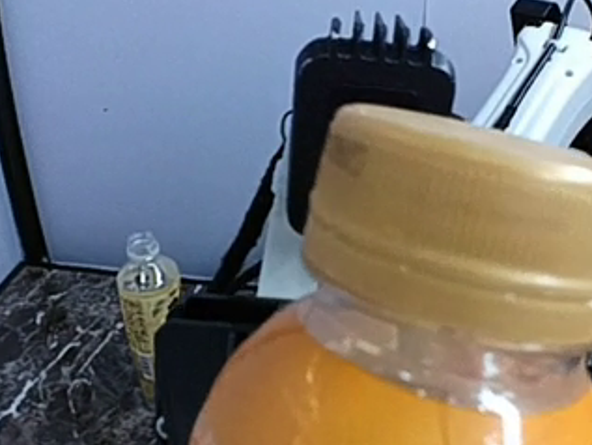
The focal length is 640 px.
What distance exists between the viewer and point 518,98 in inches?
14.26

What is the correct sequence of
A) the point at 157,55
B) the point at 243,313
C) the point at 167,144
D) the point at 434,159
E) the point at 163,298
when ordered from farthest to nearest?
1. the point at 167,144
2. the point at 157,55
3. the point at 163,298
4. the point at 243,313
5. the point at 434,159

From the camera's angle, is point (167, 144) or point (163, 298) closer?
point (163, 298)

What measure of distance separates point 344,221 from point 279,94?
2.533 feet

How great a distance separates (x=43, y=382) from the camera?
72.2 cm

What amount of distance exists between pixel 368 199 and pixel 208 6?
77.5 centimetres

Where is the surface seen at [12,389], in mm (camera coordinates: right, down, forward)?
(-348, 196, 710)

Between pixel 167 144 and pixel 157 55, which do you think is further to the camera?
pixel 167 144

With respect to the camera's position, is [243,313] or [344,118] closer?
[344,118]

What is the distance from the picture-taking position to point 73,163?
940 mm

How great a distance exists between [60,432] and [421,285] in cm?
68.7

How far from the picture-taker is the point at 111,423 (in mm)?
666

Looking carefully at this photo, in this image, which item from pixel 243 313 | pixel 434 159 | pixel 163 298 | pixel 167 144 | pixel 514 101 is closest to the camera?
pixel 434 159

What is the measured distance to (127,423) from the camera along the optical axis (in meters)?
0.67

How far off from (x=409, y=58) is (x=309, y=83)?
0.02m

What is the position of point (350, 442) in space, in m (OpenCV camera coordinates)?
(0.005, 0.022, 0.060)

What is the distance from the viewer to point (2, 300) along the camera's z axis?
863mm

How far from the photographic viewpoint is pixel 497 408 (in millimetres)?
60

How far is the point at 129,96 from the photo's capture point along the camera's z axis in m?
0.86

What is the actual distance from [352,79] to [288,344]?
84 millimetres

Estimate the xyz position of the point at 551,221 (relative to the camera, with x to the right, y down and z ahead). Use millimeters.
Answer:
(24, 0, 57)

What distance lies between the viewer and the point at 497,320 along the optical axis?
0.194 ft

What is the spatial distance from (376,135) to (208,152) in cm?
83.4
